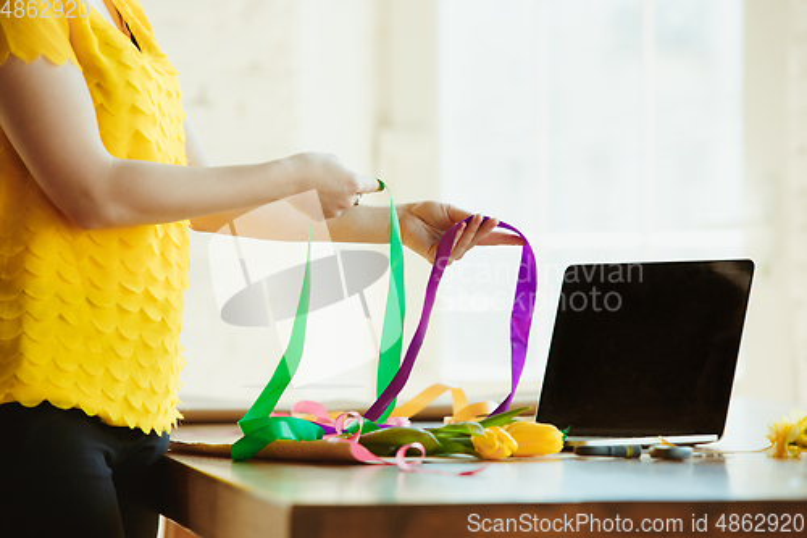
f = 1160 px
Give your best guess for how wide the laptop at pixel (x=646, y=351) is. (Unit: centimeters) 33.5 cm
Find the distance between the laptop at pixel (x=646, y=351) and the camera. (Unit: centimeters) 150.0 cm
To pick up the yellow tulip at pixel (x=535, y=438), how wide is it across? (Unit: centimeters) 3.9 cm
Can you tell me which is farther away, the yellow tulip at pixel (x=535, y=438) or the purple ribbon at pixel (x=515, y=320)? the purple ribbon
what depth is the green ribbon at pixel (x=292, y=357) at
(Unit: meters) 1.496 m
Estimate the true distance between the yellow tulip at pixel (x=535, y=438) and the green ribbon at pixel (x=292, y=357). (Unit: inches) 12.9 in
